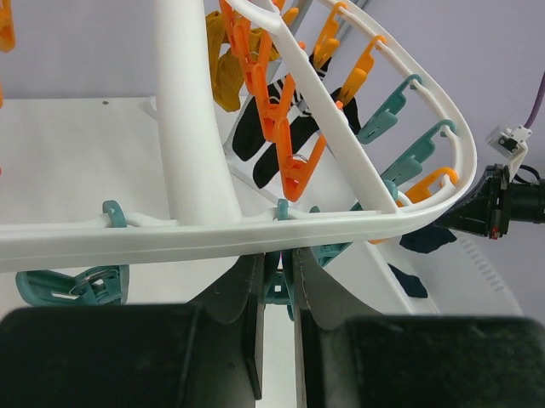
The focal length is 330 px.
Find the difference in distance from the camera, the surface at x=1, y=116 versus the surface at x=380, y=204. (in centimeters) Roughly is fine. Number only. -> 38
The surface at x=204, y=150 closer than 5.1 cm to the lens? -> no
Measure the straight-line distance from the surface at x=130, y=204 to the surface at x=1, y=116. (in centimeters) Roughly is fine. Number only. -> 25
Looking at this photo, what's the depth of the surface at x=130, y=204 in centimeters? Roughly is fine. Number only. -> 54
